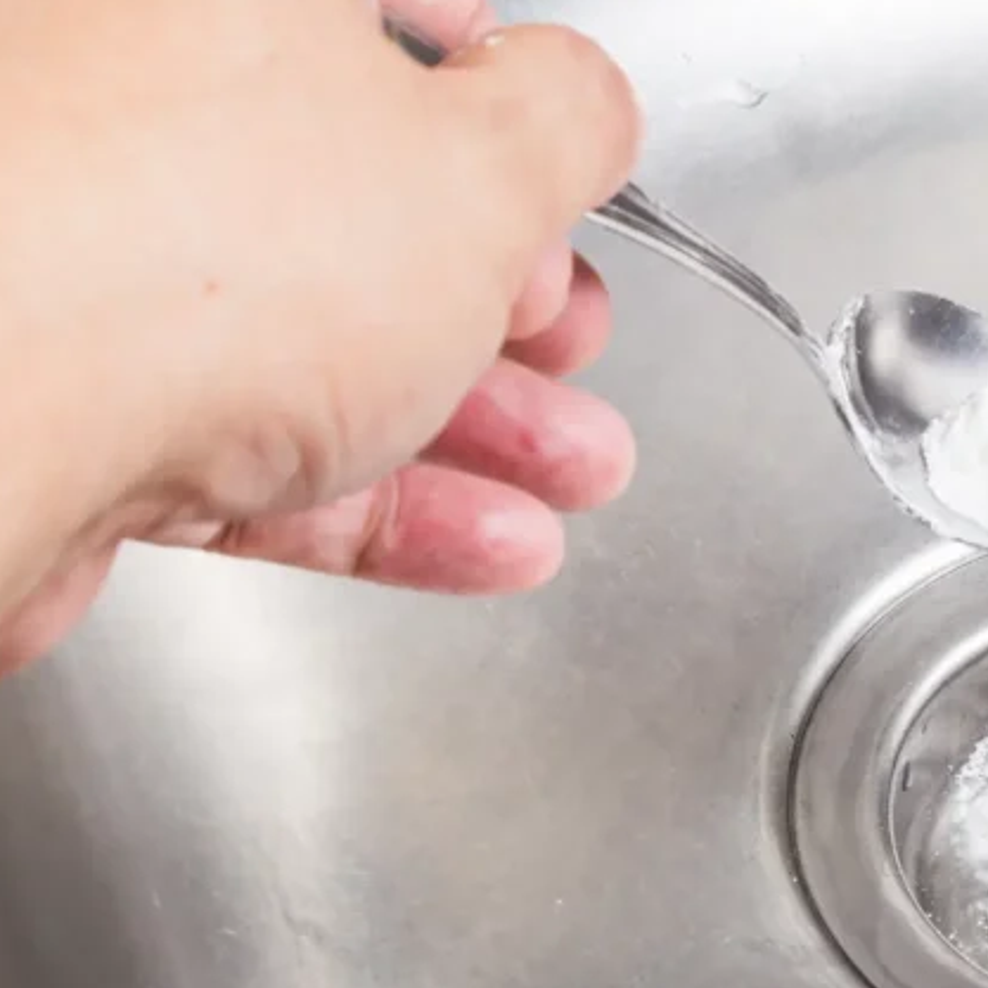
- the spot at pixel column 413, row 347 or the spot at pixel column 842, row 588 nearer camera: the spot at pixel column 413, row 347
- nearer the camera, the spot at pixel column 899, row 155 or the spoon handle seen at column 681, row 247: the spoon handle seen at column 681, row 247
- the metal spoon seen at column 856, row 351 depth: 0.474 m
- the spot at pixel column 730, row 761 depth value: 0.462 m
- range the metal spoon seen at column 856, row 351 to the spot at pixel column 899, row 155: 0.056 m
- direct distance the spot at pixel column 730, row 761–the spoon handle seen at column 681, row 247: 0.083 m
